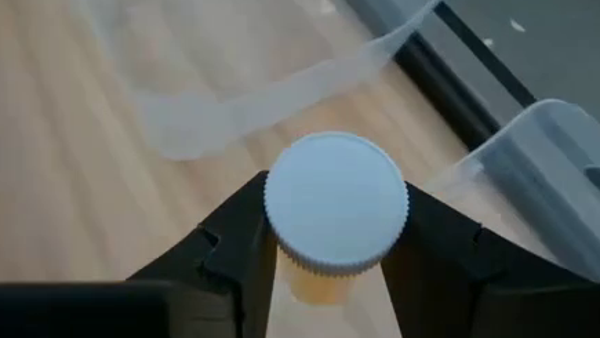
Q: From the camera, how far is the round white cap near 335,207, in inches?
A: Approx. 3.0 in.
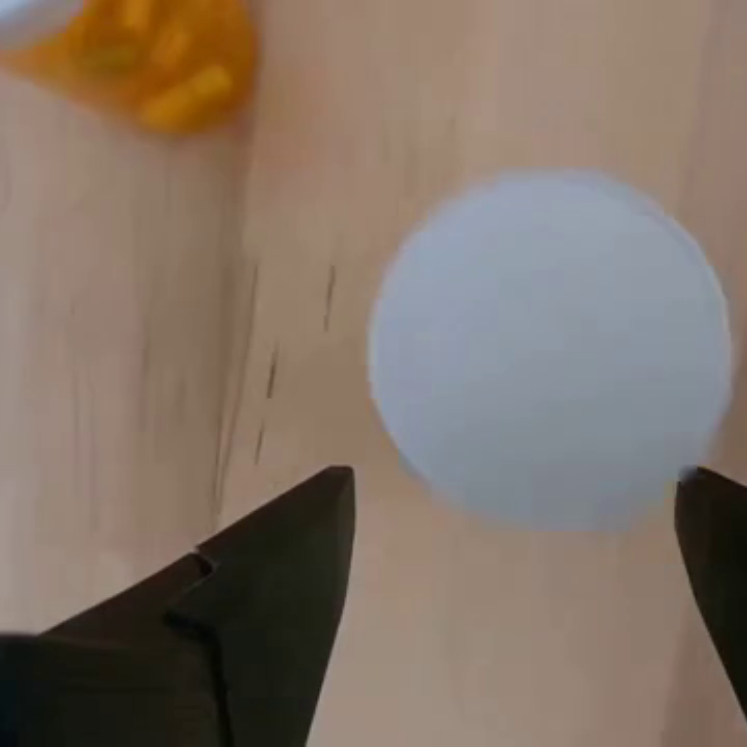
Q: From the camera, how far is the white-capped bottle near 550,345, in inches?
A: Approx. 3.2 in.
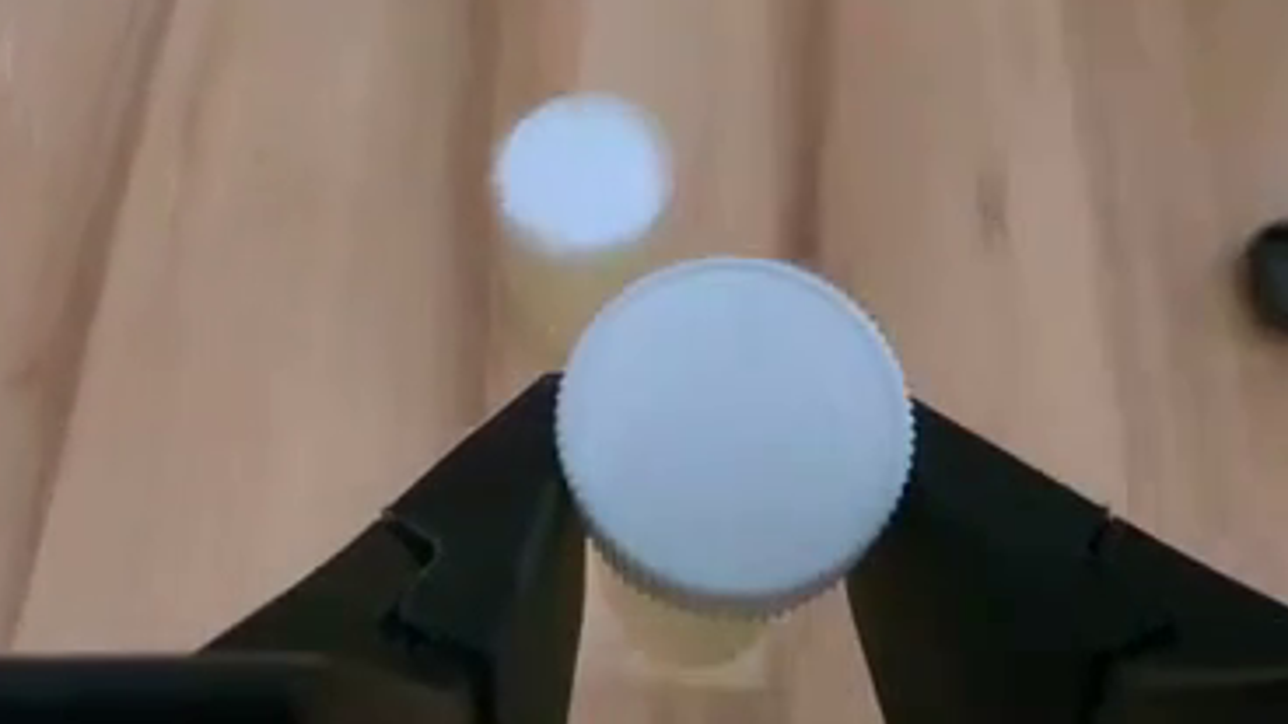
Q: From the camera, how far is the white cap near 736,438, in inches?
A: Approx. 3.3 in.
